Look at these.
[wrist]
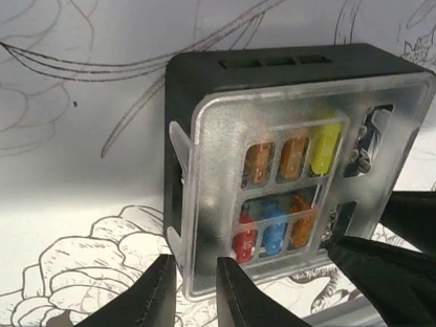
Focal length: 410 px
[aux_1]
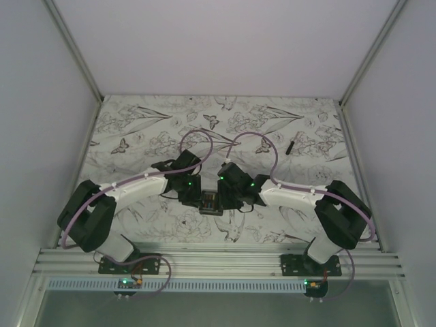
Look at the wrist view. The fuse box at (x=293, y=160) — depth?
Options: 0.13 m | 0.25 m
0.13 m
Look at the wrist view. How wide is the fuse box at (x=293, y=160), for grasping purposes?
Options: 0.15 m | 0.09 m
0.09 m
